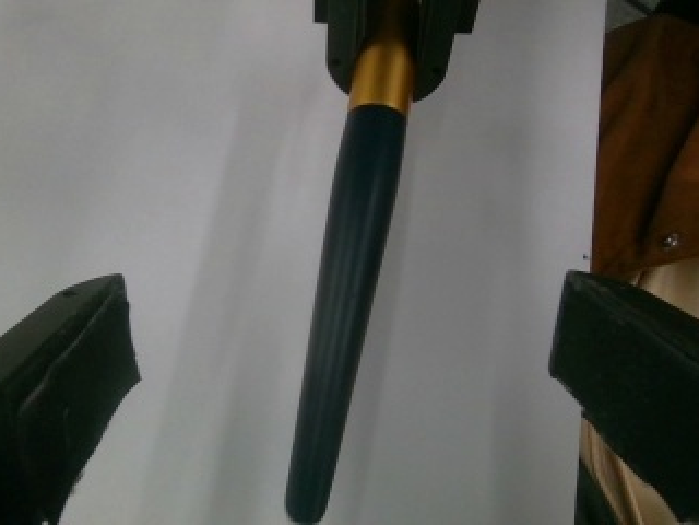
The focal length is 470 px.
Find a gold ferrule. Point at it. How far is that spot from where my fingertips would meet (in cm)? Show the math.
Where the fingertips would meet: pixel (339, 290), depth ≈ 11.2 cm
Gold ferrule: pixel (383, 73), depth ≈ 12.5 cm
Ahead = object depth − fingertip depth = 12.5 − 11.2 = 1.3 cm
Right of the fingertips ≈ 1.3 cm
Down from the fingertips ≈ -5.7 cm
Straight-line distance = √(ahead² + right² + down²) = √(1.3² + 1.3² + (-5.7)²) = 6.0 cm
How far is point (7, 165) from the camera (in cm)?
18.8
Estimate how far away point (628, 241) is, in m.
0.252
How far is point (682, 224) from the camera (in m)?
0.219
